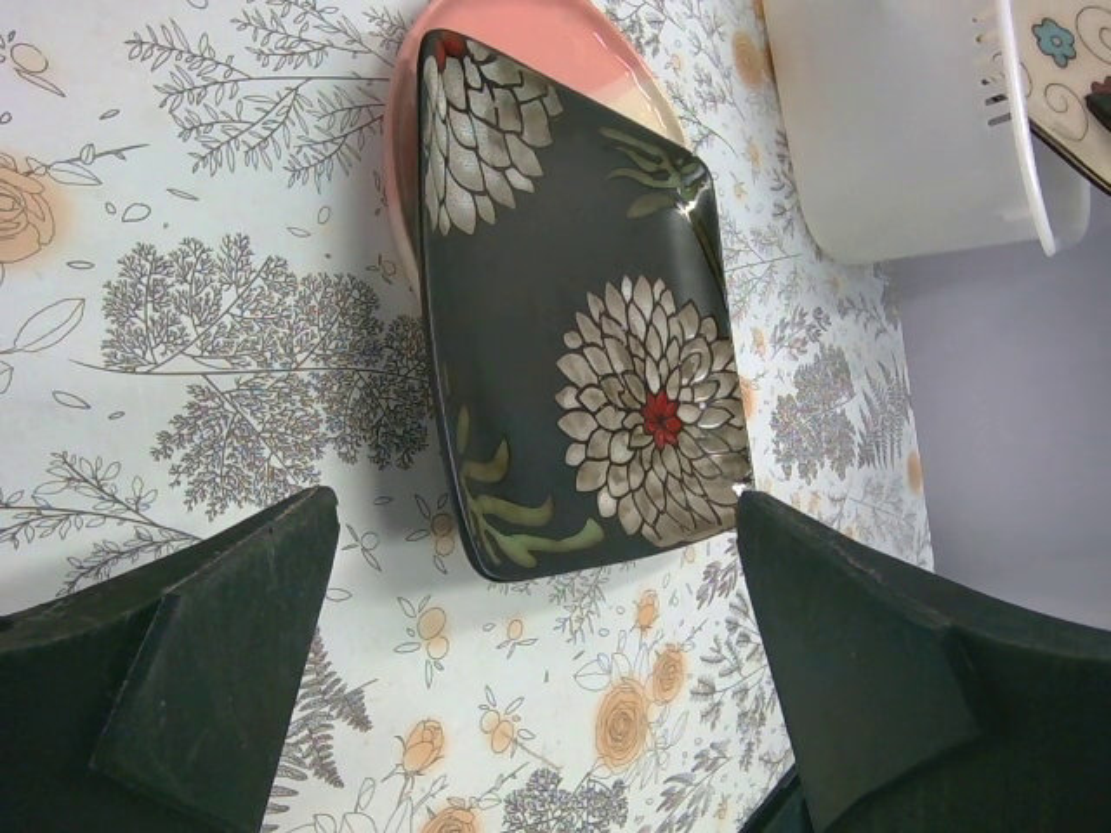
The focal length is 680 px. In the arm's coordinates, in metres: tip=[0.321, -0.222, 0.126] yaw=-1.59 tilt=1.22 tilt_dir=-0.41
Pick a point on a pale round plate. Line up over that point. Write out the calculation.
Pale round plate: pixel (565, 39)
Going straight down, the gripper lands at: (303, 515)
Offset right in the image ≈ 0.105 m
Offset up in the image ≈ 0.227 m
Image right, in the arm's axes = (cos(yaw), sin(yaw)) = (cos(-1.59), sin(-1.59)) = (-0.019, -1.000)
Image up, in the arm's axes = (-sin(yaw), cos(yaw)) = (1.000, -0.019)
Move = offset right * image right + offset up * image up = 0.105 * (-0.019, -1.000) + 0.227 * (1.000, -0.019) = (0.225, -0.109) m
New position = tip + move = (0.321, -0.222) + (0.225, -0.109) = (0.546, -0.331) m
Distance to move = sqrt(0.225^2 + (-0.109)^2) = 0.250 m
Lined up already (within 0.02 m)? 0.250 >= 0.02, so no
